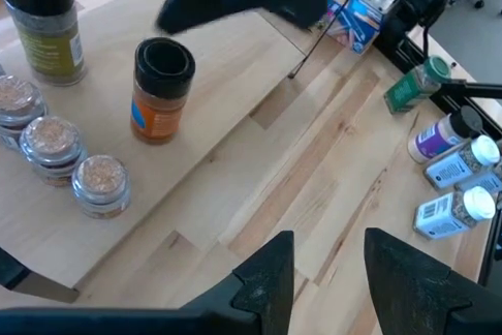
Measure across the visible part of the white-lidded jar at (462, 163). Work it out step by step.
Physical size ≈ 4.5 cm
Endpoints: (455, 150), (469, 175)
Apparent size = sqrt((469 - 455)^2 + (175 - 150)^2) = 29 px
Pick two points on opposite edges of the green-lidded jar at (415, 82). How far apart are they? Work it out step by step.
Physical size ≈ 5.2 cm
Endpoints: (407, 72), (427, 98)
Apparent size = sqrt((427 - 407)^2 + (98 - 72)^2) = 33 px
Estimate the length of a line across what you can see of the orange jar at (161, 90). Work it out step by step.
Physical size ≈ 3.9 cm
Endpoints: (135, 88), (187, 92)
Apparent size = sqrt((187 - 135)^2 + (92 - 88)^2) = 52 px
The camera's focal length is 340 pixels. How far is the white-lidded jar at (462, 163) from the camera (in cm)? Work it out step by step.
Distance = focal length * physical size / apparent size = 340 * 4.5 / 29 = 52.8 cm
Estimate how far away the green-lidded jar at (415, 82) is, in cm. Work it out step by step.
Distance = focal length * physical size / apparent size = 340 * 5.2 / 33 = 53.6 cm
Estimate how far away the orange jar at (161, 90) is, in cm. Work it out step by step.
Distance = focal length * physical size / apparent size = 340 * 3.9 / 52 = 25.5 cm
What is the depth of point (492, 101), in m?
0.763
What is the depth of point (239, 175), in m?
0.417
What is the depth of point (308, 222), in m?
0.436
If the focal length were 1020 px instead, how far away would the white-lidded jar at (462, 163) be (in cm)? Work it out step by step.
Distance = focal length * physical size / apparent size = 1020 * 4.5 / 29 = 158.3 cm
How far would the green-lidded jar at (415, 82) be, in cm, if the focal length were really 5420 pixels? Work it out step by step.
Distance = focal length * physical size / apparent size = 5420 * 5.2 / 33 = 854.1 cm
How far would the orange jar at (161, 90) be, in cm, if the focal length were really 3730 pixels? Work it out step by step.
Distance = focal length * physical size / apparent size = 3730 * 3.9 / 52 = 279.8 cm
